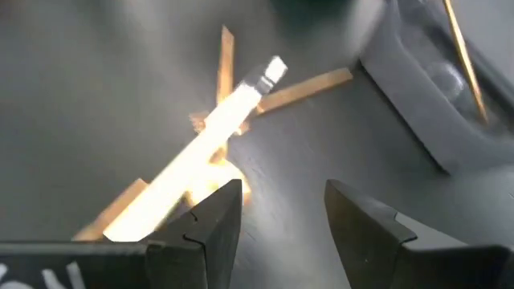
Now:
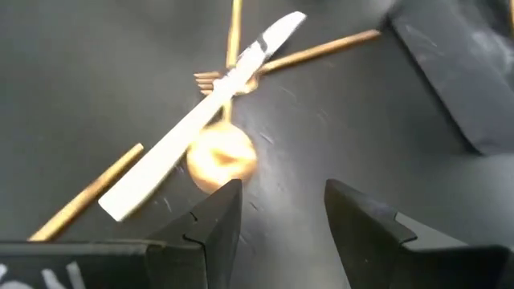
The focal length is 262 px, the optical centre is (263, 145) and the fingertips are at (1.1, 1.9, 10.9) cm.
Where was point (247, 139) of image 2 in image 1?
[241, 173]
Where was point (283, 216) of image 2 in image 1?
[278, 242]
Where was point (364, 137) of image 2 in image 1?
[347, 166]
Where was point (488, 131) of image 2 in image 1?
[453, 153]
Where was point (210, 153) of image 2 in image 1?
[208, 187]
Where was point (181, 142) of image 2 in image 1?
[183, 177]
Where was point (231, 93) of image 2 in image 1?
[226, 134]
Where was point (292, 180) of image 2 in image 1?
[285, 209]
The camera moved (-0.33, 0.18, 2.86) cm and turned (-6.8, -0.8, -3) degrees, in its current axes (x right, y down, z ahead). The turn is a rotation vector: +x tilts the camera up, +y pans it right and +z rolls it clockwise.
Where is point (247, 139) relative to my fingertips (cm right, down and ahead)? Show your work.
Match in image 1: (241, 173)
Lens distortion: small
Without the rotation = (241, 173) rotated by (6.8, 0.8, 3) degrees = (244, 141)
Parallax in x = 244 - 247 = -3 px, too small to triangulate
Depth by eye ≈ 19.5 cm
Right of the camera = (x - centre x) * depth / focal length = (247 - 263) * 19.5 / 262 = -1.2 cm
Down from the camera = (y - centre y) * depth / focal length = (139 - 145) * 19.5 / 262 = -0.4 cm
Offset = (right, down, depth) - fingertips = (-1.2, -0.4, 19.5) - (1.1, 1.9, 10.9) = (-2.3, -2.3, 8.6) cm
If I closed now, would that point be between the fingertips? no
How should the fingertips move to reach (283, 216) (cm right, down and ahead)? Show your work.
Match in image 1: (278, 242)
Lens distortion: small
Without the rotation = (278, 242) rotated by (6.8, 0.8, 3) degrees = (277, 209)
Parallax in y = 209 - 216 = -7 px, too small to triangulate
Depth by eye ≈ 19.8 cm
Right of the camera = (x - centre x) * depth / focal length = (283 - 263) * 19.8 / 262 = 1.5 cm
Down from the camera = (y - centre y) * depth / focal length = (216 - 145) * 19.8 / 262 = 5.4 cm
Offset = (right, down, depth) - fingertips = (1.5, 5.4, 19.8) - (1.1, 1.9, 10.9) = (0.4, 3.5, 8.9) cm
If I closed now, would that point be between the fingertips? no
